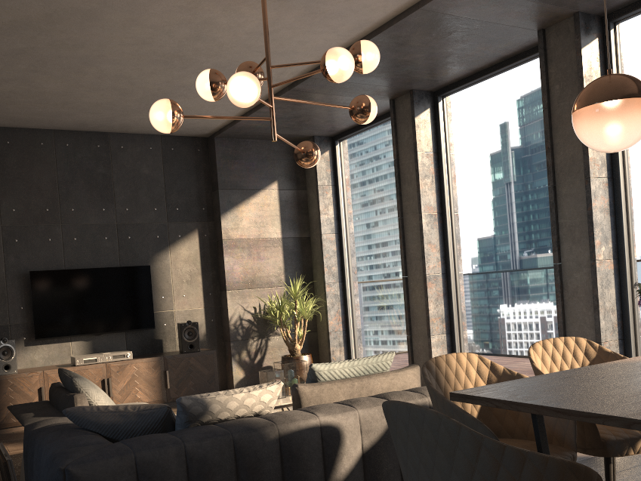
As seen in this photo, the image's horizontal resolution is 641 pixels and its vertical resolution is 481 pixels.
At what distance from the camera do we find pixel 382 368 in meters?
3.54

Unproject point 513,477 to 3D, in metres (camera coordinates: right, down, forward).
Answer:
(0.47, 0.58, 1.58)

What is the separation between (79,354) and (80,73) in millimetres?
3056

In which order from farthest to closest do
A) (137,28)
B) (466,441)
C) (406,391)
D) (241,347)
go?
(241,347)
(137,28)
(406,391)
(466,441)

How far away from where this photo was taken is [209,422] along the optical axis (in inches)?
114

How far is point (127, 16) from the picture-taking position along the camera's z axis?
458 cm

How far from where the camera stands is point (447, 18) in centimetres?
494

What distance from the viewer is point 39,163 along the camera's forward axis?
23.3 ft

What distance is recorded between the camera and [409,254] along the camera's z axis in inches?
266

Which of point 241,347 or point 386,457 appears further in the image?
point 241,347

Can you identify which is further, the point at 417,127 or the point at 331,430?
the point at 417,127

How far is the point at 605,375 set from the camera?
2343 millimetres

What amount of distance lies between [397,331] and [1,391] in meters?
4.09

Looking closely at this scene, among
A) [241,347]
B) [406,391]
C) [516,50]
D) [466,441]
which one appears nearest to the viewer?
[466,441]

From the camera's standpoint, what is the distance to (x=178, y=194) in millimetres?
7856

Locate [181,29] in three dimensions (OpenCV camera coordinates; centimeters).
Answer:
(-99, -149, 488)

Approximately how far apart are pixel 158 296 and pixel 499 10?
4722mm

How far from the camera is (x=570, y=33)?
201 inches

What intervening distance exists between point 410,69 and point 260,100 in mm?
2496

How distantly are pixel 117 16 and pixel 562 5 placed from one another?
3.07 m

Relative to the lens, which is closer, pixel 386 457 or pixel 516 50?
pixel 386 457

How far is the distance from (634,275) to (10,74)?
16.7 feet

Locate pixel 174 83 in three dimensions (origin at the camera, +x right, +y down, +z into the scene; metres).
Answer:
(-1.29, -1.38, 6.04)
